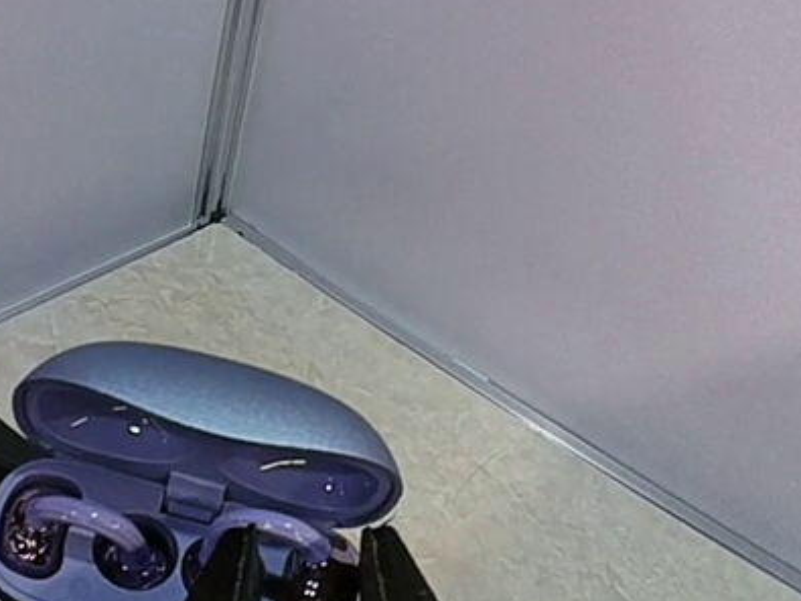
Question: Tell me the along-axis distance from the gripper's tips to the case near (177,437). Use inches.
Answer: about 0.5 inches

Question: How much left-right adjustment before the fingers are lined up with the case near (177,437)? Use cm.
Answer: 1.9 centimeters to the left

